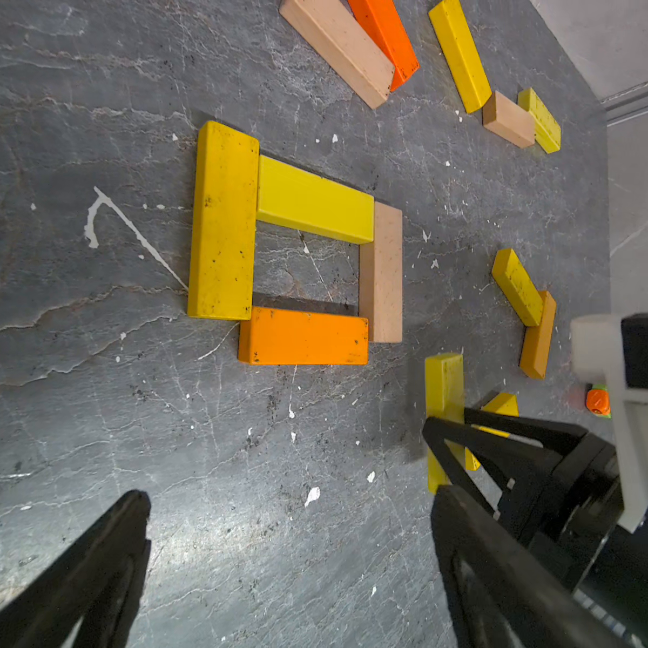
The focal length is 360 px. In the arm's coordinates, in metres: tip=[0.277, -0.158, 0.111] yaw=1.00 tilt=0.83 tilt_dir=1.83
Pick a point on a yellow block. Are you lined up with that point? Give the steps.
Yellow block: at (227, 149)
Where the gripper would land, going straight down: (172, 443)
Gap right in the image ≈ 0.017 m
Gap up in the image ≈ 0.133 m
Image right, in the arm's axes = (cos(yaw), sin(yaw)) = (cos(1.00), sin(1.00)) = (0.540, 0.841)
Image up, in the arm's axes = (-sin(yaw), cos(yaw)) = (-0.841, 0.540)
Move = gap right × image right + gap up × image up = 0.017 × (0.540, 0.841) + 0.133 × (-0.841, 0.540) = (-0.103, 0.086) m
New position = tip + move = (0.277, -0.158) + (-0.103, 0.086) = (0.174, -0.072) m
Distance to move = √((-0.103)² + 0.086²) = 0.134 m
Lined up (within 0.02 m)? 0.134 ≥ 0.02, so no
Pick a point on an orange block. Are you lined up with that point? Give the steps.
Orange block: at (281, 336)
Where the gripper would land, going straight down: (172, 443)
Gap right in the image ≈ 0.052 m
Gap up in the image ≈ 0.048 m
Image right, in the arm's axes = (cos(yaw), sin(yaw)) = (cos(1.00), sin(1.00)) = (0.540, 0.841)
Image up, in the arm's axes = (-sin(yaw), cos(yaw)) = (-0.841, 0.540)
Move = gap right × image right + gap up × image up = 0.052 × (0.540, 0.841) + 0.048 × (-0.841, 0.540) = (-0.012, 0.070) m
New position = tip + move = (0.277, -0.158) + (-0.012, 0.070) = (0.265, -0.088) m
Distance to move = √((-0.012)² + 0.070²) = 0.071 m
Lined up (within 0.02 m)? 0.071 ≥ 0.02, so no
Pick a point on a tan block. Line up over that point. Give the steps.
Tan block: at (382, 252)
Where the gripper would land, going straight down: (172, 443)
Gap right in the image ≈ 0.131 m
Gap up in the image ≈ 0.101 m
Image right, in the arm's axes = (cos(yaw), sin(yaw)) = (cos(1.00), sin(1.00)) = (0.540, 0.841)
Image up, in the arm's axes = (-sin(yaw), cos(yaw)) = (-0.841, 0.540)
Move = gap right × image right + gap up × image up = 0.131 × (0.540, 0.841) + 0.101 × (-0.841, 0.540) = (-0.014, 0.165) m
New position = tip + move = (0.277, -0.158) + (-0.014, 0.165) = (0.263, 0.007) m
Distance to move = √((-0.014)² + 0.165²) = 0.166 m
Lined up before moving (within 0.02 m)? 0.166 ≥ 0.02, so no
